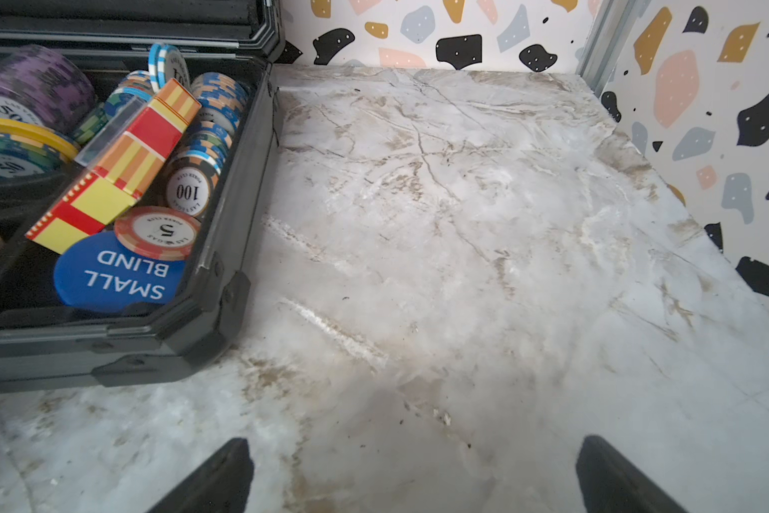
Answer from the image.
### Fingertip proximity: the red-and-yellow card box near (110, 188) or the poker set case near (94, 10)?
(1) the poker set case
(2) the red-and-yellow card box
(2)

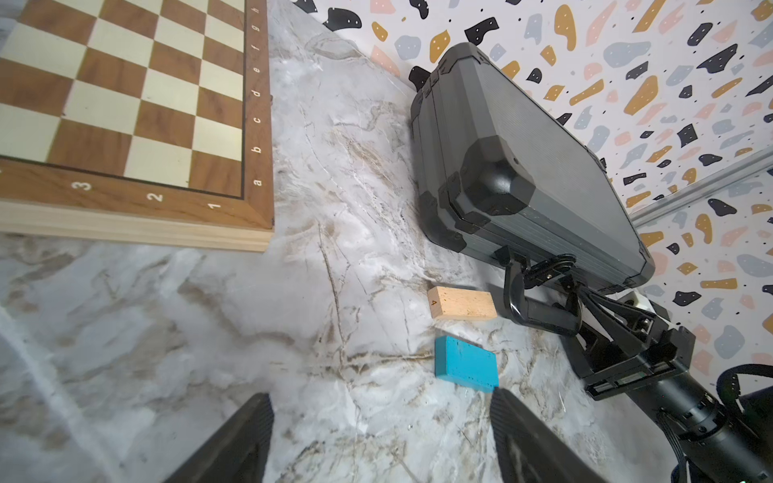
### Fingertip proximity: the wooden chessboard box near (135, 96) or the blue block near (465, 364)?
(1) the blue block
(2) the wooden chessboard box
(1)

